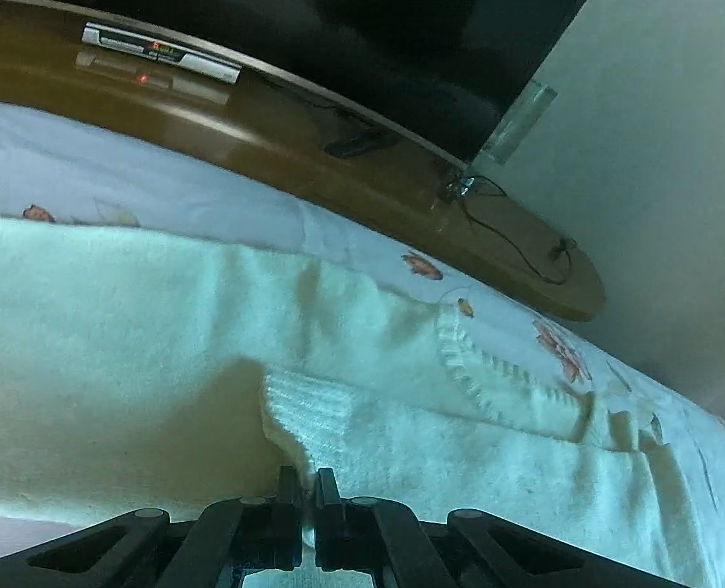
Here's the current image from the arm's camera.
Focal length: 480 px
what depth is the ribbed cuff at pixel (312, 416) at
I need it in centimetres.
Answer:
16.3
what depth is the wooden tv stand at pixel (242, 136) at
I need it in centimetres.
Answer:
59.0
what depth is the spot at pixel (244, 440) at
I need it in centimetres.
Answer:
14.6
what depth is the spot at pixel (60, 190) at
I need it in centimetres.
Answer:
18.7
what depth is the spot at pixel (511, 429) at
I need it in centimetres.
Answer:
23.5
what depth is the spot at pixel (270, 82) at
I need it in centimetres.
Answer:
68.7
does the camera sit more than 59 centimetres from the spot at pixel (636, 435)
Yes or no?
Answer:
no
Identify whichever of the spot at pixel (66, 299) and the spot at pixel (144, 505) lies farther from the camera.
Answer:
spot at pixel (66, 299)
